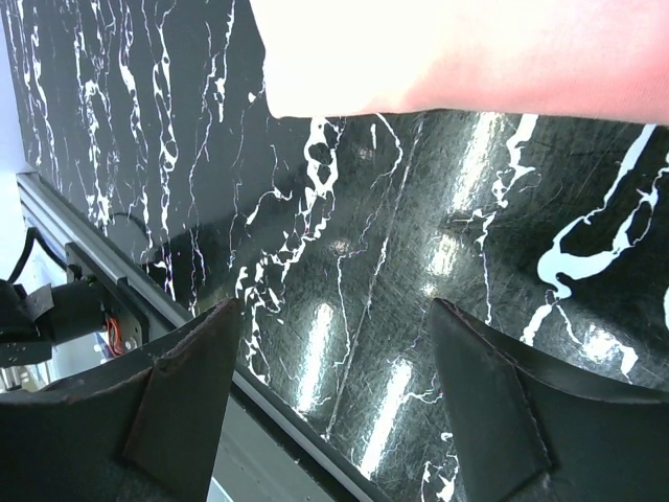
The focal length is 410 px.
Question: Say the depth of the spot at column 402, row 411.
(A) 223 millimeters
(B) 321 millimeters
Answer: A

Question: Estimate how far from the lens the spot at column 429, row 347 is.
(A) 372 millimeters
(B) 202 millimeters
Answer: B

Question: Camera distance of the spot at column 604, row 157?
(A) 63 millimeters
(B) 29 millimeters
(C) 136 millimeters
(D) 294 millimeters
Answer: C

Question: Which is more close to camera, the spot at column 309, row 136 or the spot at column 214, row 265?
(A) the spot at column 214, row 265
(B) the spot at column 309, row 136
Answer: B

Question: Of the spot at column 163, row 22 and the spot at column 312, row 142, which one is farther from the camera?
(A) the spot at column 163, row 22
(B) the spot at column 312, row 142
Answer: A

